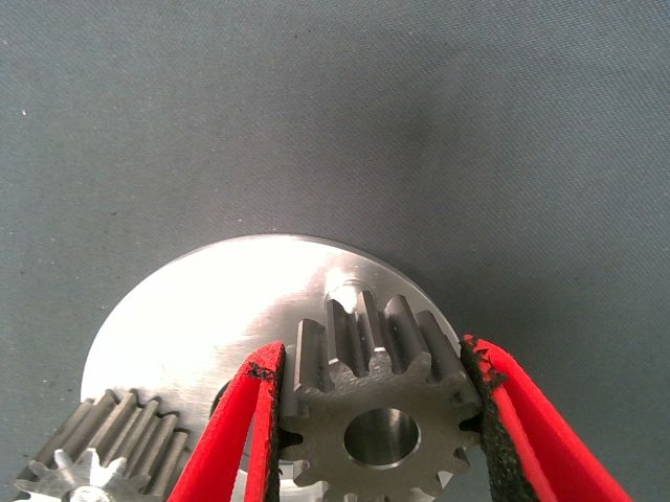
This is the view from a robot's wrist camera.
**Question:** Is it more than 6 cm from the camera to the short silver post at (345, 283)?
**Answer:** Yes

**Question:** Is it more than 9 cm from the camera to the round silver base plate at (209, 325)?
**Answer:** Yes

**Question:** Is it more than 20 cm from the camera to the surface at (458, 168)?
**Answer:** No

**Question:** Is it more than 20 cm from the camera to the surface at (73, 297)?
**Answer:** No

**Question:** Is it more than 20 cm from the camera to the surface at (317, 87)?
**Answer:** No

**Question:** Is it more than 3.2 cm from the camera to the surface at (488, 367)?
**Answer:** Yes

